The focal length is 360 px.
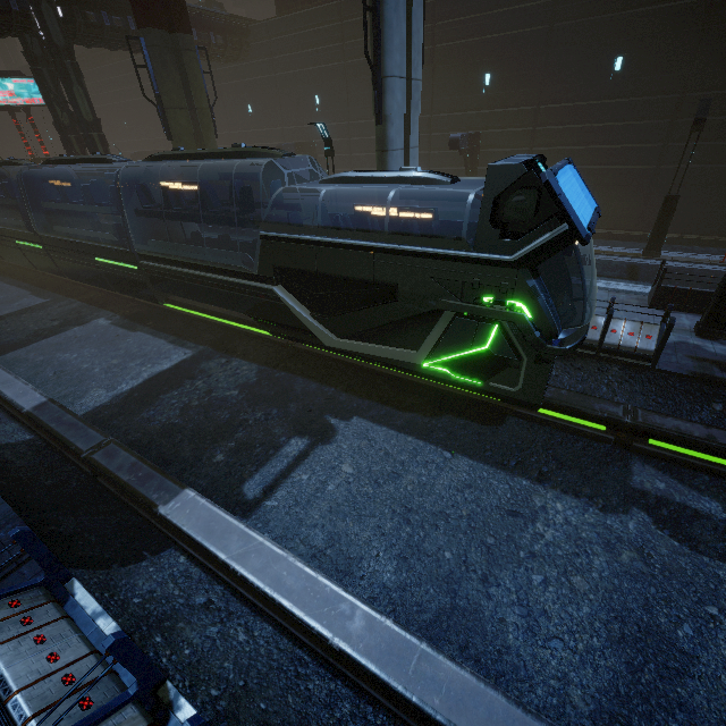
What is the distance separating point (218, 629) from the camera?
5449 mm

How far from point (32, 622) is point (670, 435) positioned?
11087 millimetres

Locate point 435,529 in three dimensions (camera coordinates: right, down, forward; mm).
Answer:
(1361, 3140, 6859)

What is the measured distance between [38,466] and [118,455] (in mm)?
2358

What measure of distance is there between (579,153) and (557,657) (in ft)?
73.1

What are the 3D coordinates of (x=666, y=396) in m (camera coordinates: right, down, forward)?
(7.38, 0.81, 8.83)

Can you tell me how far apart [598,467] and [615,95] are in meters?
19.4

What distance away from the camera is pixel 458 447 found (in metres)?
8.56

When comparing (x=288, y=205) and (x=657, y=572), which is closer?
(x=657, y=572)

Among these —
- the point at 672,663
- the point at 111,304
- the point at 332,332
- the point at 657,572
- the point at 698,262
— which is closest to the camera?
the point at 672,663

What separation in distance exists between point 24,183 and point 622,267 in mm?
26064

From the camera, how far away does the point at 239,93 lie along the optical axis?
28.0m

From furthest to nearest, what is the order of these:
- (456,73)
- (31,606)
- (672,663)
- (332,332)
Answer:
(456,73) > (332,332) > (672,663) > (31,606)

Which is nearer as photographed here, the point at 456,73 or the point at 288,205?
the point at 288,205

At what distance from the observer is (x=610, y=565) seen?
241 inches

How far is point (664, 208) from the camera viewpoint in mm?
14758

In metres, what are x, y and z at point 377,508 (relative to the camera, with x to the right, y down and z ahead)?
(0.29, 2.93, 7.30)

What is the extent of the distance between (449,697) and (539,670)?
162cm

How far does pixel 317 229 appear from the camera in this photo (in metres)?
8.51

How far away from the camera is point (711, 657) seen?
5027mm

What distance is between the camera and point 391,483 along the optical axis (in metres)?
7.79

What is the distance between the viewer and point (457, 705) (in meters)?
4.21

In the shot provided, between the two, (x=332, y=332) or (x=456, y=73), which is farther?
(x=456, y=73)
